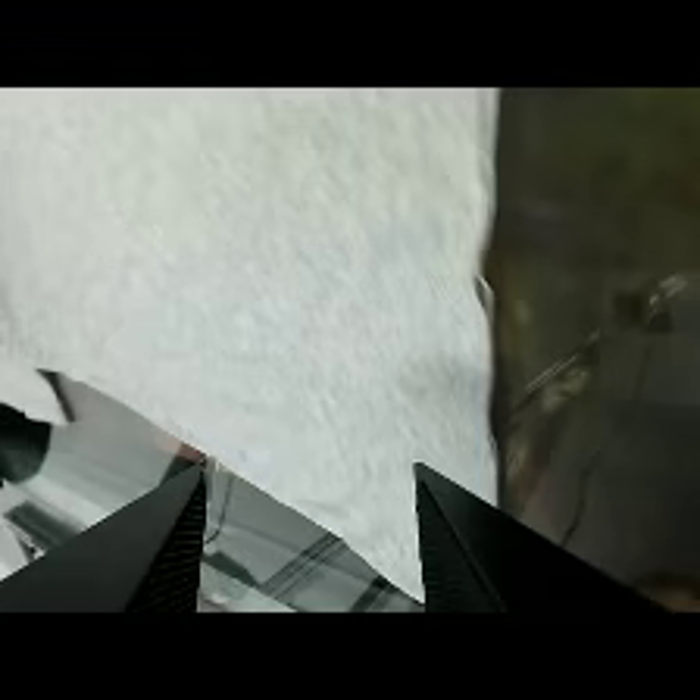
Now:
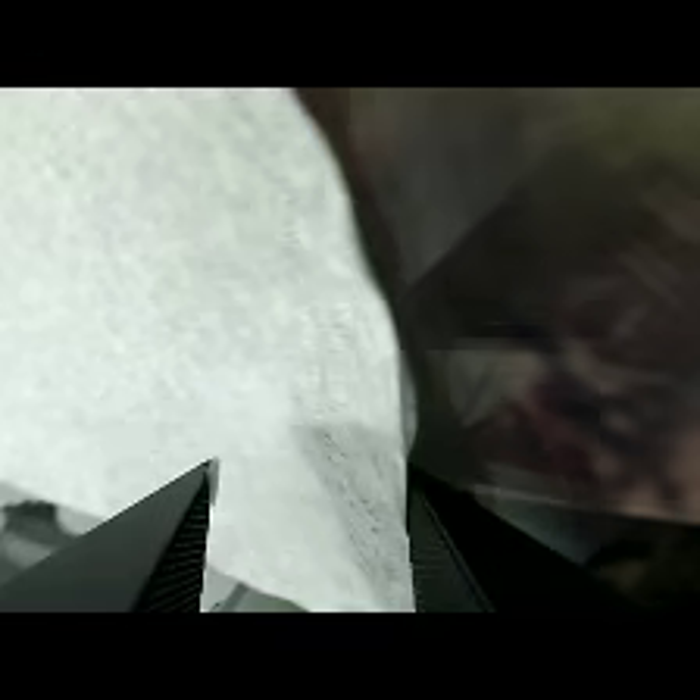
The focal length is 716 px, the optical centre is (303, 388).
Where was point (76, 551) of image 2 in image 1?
on the gripper
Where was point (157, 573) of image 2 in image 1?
on the gripper
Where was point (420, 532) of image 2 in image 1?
on the gripper
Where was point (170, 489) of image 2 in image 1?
on the gripper
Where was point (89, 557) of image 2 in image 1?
on the gripper
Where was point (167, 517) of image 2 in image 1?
on the gripper
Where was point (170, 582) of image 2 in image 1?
on the gripper
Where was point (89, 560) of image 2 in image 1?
on the gripper
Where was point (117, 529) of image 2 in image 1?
on the gripper
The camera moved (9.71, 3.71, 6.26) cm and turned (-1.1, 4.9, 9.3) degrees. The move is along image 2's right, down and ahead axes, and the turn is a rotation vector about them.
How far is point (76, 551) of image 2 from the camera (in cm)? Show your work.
Match in image 1: it moves with the camera, so can't triangulate
Estimated depth ≈ 14.5 cm
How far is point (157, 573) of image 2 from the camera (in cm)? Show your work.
Match in image 1: it moves with the camera, so can't triangulate
Estimated depth ≈ 14.9 cm
